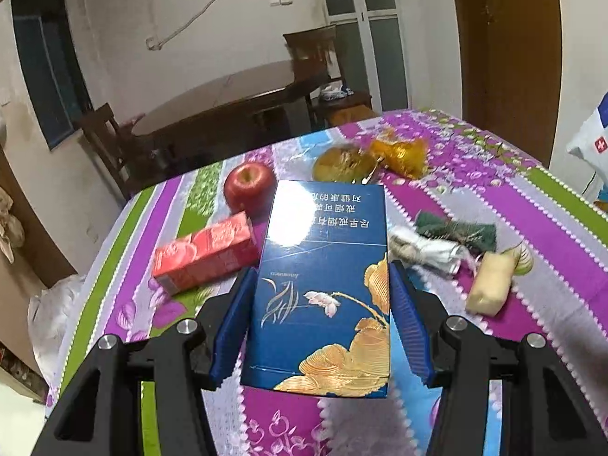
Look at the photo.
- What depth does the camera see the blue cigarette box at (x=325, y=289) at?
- roughly 0.108 m
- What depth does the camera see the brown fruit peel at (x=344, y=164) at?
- roughly 0.400 m
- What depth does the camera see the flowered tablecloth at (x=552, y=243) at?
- roughly 0.240 m
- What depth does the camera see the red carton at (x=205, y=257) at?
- roughly 0.292 m
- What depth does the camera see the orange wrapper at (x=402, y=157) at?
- roughly 0.402 m
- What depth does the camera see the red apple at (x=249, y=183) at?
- roughly 0.371 m
